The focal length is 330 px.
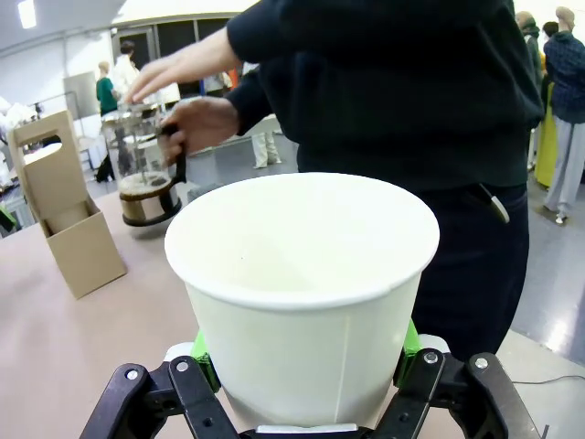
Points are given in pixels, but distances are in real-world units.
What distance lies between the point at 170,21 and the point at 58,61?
2.174m

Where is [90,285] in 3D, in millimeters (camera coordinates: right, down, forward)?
(-256, 73, 367)

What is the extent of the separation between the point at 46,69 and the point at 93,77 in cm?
93.4

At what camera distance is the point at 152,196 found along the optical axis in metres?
0.458

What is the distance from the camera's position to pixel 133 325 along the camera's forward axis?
12.18 inches

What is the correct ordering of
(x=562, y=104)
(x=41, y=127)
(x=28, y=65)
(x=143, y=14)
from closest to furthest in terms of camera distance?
(x=41, y=127), (x=562, y=104), (x=28, y=65), (x=143, y=14)

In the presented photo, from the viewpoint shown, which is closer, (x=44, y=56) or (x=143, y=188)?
(x=143, y=188)

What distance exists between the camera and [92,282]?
1.209 ft

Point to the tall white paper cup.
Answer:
(305, 302)

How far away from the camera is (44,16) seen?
314.8cm

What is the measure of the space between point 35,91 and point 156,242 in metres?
5.852

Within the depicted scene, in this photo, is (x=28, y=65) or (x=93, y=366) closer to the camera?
(x=93, y=366)

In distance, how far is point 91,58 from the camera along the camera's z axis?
4.527m

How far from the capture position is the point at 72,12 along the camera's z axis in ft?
11.381

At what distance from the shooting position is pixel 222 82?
16.415 feet

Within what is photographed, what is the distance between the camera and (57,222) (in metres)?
0.388

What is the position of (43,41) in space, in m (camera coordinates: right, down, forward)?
(-4.116, -3.086, 3.729)

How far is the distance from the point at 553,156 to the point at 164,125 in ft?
11.367
